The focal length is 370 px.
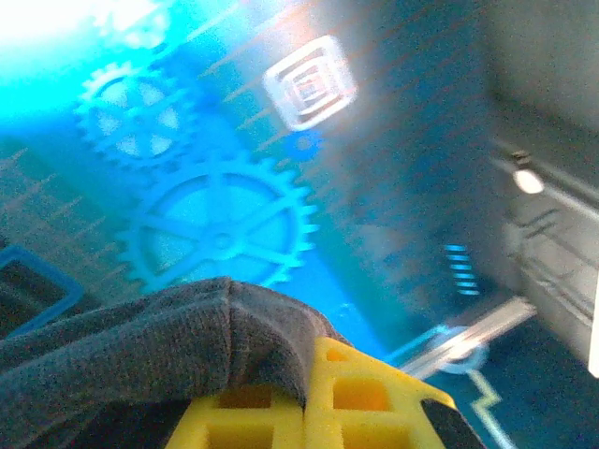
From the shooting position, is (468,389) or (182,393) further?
(468,389)

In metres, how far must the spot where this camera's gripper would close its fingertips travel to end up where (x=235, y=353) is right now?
0.03

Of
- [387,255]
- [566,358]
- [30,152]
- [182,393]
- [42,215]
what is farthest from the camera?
[566,358]

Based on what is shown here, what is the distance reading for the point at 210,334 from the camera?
63 millimetres

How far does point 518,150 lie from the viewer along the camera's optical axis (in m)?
2.85

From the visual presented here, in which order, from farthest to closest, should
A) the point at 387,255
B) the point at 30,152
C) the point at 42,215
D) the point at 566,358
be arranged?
the point at 566,358, the point at 387,255, the point at 42,215, the point at 30,152

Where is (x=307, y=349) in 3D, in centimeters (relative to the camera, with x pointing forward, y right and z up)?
(8.0, 0.2, -2.7)

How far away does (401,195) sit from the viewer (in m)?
0.59

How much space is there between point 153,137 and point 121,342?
0.41 meters

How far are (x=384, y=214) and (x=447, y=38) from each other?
0.872 feet

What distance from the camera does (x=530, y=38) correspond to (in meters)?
2.52

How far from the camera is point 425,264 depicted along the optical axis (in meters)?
0.70

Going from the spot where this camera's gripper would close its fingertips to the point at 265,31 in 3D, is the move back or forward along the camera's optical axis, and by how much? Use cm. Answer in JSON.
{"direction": "forward", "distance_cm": 30.5}

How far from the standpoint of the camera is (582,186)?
7.888ft

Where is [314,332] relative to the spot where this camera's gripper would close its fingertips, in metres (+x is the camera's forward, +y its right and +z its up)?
(-0.009, 0.002, 0.009)

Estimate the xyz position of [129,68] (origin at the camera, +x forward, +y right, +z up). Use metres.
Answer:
(0.379, -0.179, 0.163)

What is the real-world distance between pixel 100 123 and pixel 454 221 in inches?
22.50

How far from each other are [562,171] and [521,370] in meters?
2.34

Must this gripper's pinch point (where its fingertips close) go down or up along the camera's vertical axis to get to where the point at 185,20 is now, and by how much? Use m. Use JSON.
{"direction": "up", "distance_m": 0.244}

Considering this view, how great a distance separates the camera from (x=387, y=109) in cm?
49.4

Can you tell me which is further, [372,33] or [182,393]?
[372,33]

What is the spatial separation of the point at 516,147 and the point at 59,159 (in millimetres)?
3214

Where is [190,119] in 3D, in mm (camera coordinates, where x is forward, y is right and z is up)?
(427, -128, 123)

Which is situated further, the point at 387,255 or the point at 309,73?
the point at 387,255

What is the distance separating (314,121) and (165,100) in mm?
182

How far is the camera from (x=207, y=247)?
1.758 ft

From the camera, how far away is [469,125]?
548 millimetres
